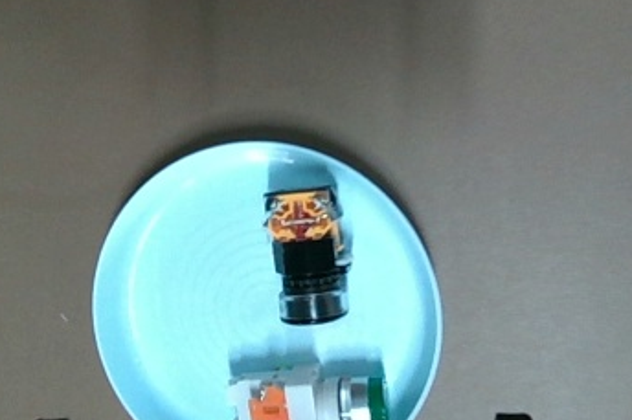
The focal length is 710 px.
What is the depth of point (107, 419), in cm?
40.5
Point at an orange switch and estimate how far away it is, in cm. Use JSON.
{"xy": [304, 261], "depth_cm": 34.7}
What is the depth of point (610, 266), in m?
0.35
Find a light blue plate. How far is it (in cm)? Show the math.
Location: (173, 301)
Edges: (92, 313), (441, 313)
Span in the image = 441 - 92 = 349 px
Real span ~ 18.5 cm
Distance = focal length * real span / span in the image = 710 * 18.5 / 349 = 37.6 cm
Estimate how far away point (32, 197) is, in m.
0.40
